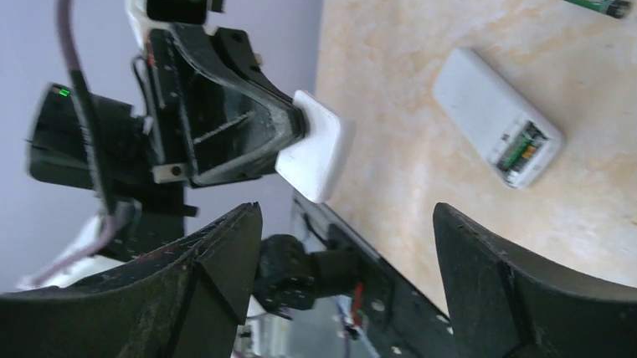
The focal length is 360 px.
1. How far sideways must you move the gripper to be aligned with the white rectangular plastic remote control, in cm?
Right by 10.7 centimeters
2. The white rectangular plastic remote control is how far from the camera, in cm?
Around 28.6 centimeters
